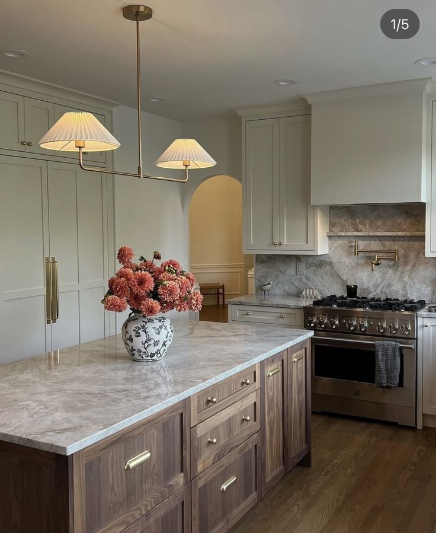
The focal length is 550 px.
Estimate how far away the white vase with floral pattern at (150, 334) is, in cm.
265.2
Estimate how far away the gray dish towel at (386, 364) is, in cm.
427.7
